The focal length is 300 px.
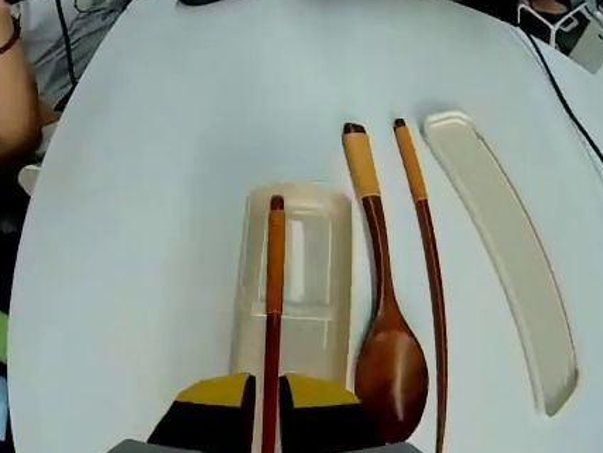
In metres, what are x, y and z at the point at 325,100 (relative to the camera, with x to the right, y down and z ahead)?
(0.019, -0.089, 0.199)

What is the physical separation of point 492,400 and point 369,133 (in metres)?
0.190

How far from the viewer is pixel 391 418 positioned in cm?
11.7

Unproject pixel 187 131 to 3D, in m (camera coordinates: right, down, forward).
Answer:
(-0.075, -0.064, 0.182)

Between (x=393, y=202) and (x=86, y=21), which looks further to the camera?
(x=86, y=21)

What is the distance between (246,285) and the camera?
0.148 m

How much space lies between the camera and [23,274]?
13.5cm

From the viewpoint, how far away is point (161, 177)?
16.8 centimetres

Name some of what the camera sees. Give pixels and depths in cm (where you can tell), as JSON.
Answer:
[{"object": "seated person", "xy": [54, 0]}, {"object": "wooden spoon", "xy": [389, 357], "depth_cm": 13.0}, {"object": "dark wooden chopstick", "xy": [273, 312], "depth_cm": 14.1}, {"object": "translucent cutlery case", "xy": [318, 256], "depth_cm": 15.6}]

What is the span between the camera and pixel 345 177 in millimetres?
176

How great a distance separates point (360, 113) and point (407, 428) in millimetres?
195

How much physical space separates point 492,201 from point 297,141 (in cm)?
14.2

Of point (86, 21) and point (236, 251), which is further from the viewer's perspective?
point (86, 21)

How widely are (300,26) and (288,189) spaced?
0.184 meters

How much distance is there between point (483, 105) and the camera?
0.218 m

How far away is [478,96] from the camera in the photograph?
0.221 m

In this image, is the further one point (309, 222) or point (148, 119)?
point (148, 119)

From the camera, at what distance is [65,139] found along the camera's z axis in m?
0.177
